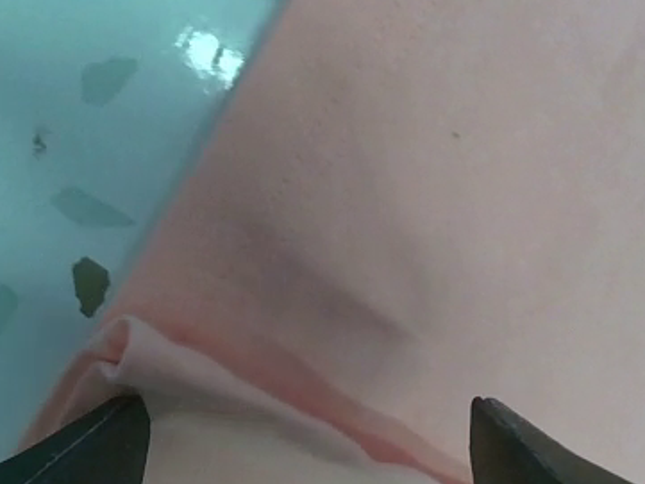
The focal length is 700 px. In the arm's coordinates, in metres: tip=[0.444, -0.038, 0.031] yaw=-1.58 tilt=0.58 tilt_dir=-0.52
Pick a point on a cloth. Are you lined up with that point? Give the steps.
Cloth: pixel (556, 156)
Spot straight below the gripper: (285, 377)
Error right in the image: about 0.067 m
Error up in the image: about 0.049 m
Image right, in the arm's axes = (cos(yaw), sin(yaw)) = (cos(-1.58), sin(-1.58)) = (-0.009, -1.000)
Image up, in the arm's axes = (-sin(yaw), cos(yaw)) = (1.000, -0.009)
Move = error right * image right + error up * image up = 0.067 * (-0.009, -1.000) + 0.049 * (1.000, -0.009) = (0.048, -0.067) m
Goal = tip + move = (0.444, -0.038) + (0.048, -0.067) = (0.492, -0.105) m
Length of the move = sqrt(0.048^2 + (-0.067)^2) = 0.082 m
Lined up (within 0.02 m)? 0.082 >= 0.02, so no
